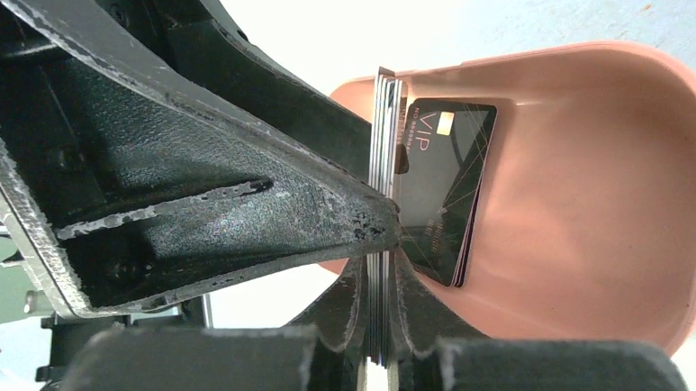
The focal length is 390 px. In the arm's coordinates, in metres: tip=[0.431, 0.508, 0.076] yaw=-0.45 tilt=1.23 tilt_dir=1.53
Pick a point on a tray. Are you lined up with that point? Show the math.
Tray: at (628, 172)
Where the gripper would land if it went straight down: (379, 252)
Error right in the image: about 0.073 m
Error up in the image: about 0.026 m
Image right, in the arm's axes = (cos(yaw), sin(yaw)) = (cos(-0.45), sin(-0.45)) = (0.900, -0.435)
Image up, in the arm's axes = (-sin(yaw), cos(yaw)) = (0.435, 0.900)
Move = error right * image right + error up * image up = 0.073 * (0.900, -0.435) + 0.026 * (0.435, 0.900) = (0.077, -0.008) m
Goal = tip + move = (0.431, 0.508) + (0.077, -0.008) = (0.508, 0.500) m
Length of the move = sqrt(0.077^2 + (-0.008)^2) = 0.077 m
Lined up (within 0.02 m)? 0.077 >= 0.02, so no
